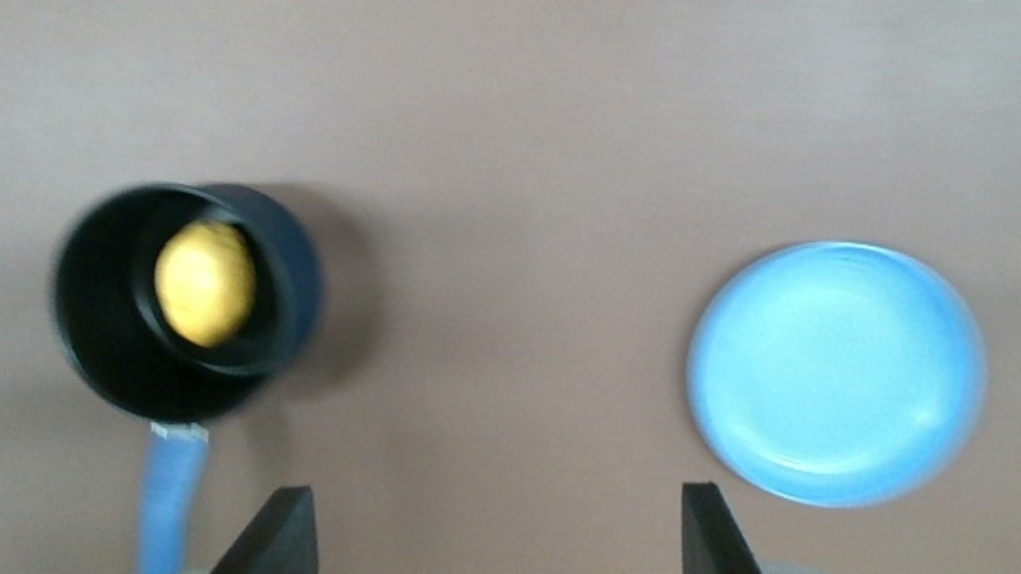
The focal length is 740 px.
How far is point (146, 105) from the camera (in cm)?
56.7
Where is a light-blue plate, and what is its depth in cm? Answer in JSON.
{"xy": [838, 353], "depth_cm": 54.3}
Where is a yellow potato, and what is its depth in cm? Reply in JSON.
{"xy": [203, 268], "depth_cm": 52.1}
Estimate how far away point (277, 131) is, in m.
0.562
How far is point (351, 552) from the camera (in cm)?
60.7
